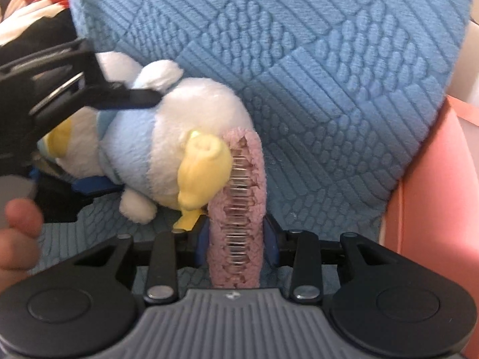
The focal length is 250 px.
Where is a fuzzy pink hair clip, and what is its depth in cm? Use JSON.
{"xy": [240, 208], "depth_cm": 12.5}
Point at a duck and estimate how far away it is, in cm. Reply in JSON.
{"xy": [170, 141], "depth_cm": 14.0}
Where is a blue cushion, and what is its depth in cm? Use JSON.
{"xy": [297, 53], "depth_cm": 15.1}
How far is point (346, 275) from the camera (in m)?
0.073
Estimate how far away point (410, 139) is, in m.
0.151
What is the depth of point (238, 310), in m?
0.052
